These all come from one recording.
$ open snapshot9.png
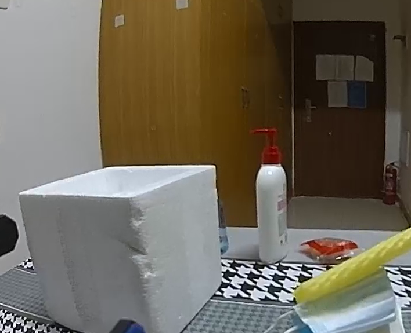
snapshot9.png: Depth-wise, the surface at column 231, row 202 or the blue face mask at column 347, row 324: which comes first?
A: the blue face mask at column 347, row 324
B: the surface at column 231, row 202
A
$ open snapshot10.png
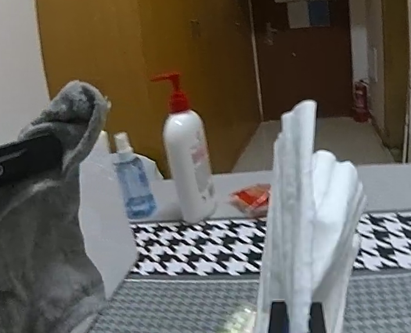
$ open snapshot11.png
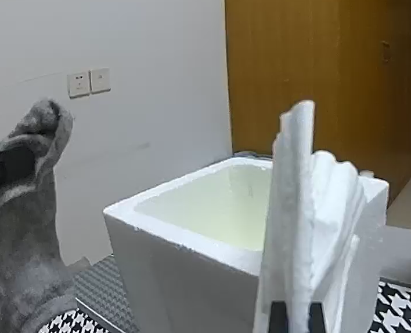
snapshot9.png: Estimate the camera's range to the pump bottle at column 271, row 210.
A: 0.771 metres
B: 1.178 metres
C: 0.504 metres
C
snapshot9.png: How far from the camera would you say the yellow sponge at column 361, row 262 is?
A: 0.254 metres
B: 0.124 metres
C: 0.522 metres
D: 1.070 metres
A
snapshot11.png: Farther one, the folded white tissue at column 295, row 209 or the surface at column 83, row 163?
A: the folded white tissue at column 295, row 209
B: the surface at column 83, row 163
B
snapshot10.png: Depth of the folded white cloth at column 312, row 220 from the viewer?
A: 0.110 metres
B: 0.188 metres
A
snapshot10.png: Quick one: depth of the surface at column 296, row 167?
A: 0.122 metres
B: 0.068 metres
A
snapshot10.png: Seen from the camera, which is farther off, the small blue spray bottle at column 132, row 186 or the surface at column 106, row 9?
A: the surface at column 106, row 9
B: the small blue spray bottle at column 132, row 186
A
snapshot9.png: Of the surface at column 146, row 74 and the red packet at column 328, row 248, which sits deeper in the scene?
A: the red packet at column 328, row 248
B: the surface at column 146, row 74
B
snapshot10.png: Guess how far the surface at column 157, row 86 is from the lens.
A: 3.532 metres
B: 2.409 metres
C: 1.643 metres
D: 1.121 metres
C
